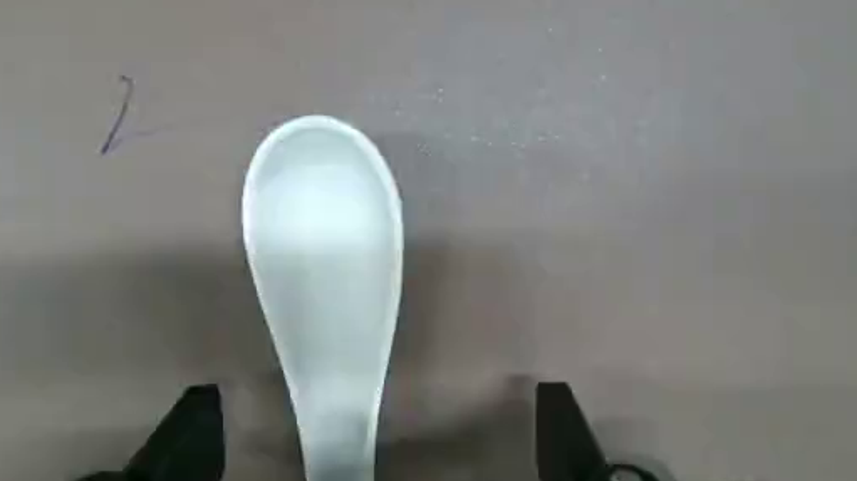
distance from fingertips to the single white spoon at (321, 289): 3.3 cm.
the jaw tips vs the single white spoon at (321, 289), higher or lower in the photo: Lower.
